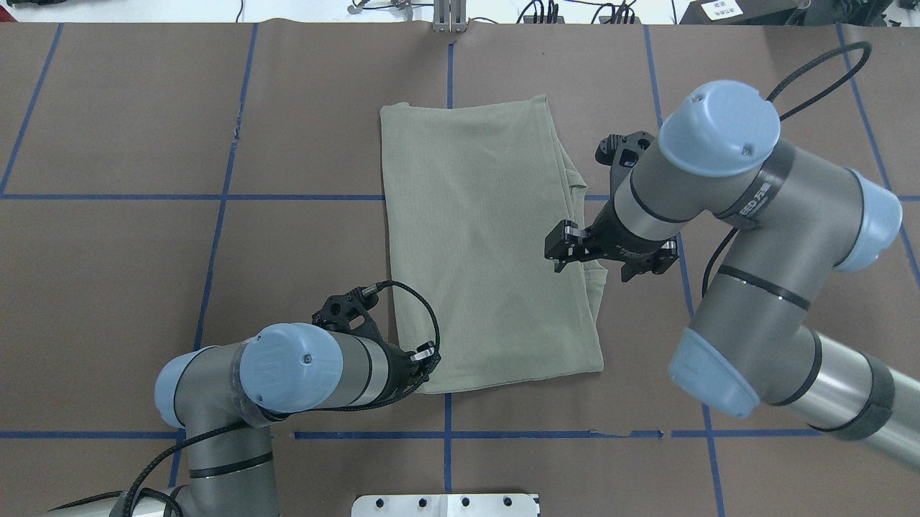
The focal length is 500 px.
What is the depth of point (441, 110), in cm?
94.2
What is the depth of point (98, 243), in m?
0.86
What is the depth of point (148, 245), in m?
0.86
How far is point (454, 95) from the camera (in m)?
0.98
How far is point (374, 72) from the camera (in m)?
0.99
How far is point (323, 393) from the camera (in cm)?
44.4
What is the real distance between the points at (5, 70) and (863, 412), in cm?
143.1
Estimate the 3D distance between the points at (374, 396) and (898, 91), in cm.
115.3
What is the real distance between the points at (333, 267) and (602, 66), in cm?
66.0
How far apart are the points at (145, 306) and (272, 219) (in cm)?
24.4
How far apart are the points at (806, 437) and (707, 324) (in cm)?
51.3
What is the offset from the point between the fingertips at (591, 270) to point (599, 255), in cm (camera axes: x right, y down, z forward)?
-1.3, -1.9, -8.6
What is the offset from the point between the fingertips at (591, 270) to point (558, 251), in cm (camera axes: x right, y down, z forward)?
-5.8, -2.4, -6.9
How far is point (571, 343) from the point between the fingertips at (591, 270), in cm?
16.3
